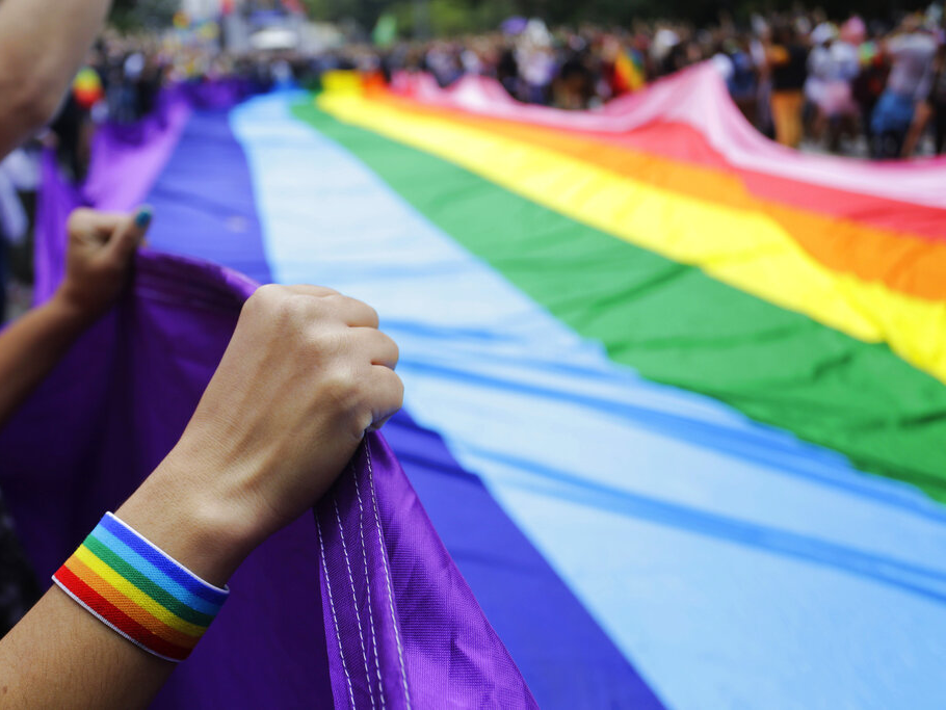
The real width of the rainbow wristband is roughly 4 cm.
End to end, the rainbow wristband spans about 6 cm.
The rainbow wristband lies at roughly 36 cm from the camera.
